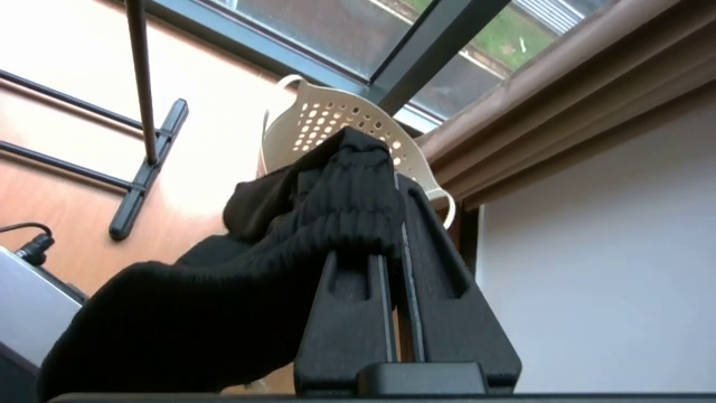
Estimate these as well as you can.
Is it more than 2100mm from the camera to the spot at (x=45, y=54)? Reply YES or NO.

NO

Which one's nearer, the spot at (x=600, y=111) or the spot at (x=433, y=100)? Reply in plain English.

The nearer one is the spot at (x=600, y=111).

The spot at (x=435, y=55) and the spot at (x=680, y=198): which one is nearer to the camera? Reply in plain English.

The spot at (x=680, y=198).

please estimate depth for the spot at (x=461, y=142)
Roughly is fine. Reply in plain English.

It's 974mm away.

Range to the spot at (x=215, y=155)? Roughly is fine. Reply in plain English.

Close to 992mm.

